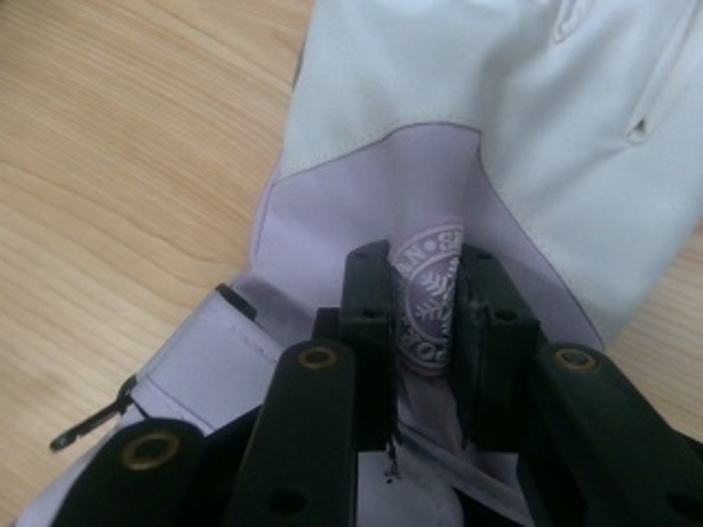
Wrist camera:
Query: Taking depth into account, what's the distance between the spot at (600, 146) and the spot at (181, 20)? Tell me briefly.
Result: Around 189 millimeters.
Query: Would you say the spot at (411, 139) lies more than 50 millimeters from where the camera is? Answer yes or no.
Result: Yes.
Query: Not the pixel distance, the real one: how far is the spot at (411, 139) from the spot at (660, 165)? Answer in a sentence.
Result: It comes to 55 millimeters.
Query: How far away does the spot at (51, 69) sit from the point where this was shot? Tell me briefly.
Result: Looks like 217 millimeters.
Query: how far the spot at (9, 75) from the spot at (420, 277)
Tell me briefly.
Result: roughly 228 millimeters
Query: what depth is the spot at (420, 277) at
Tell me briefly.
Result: Approximately 92 millimeters.
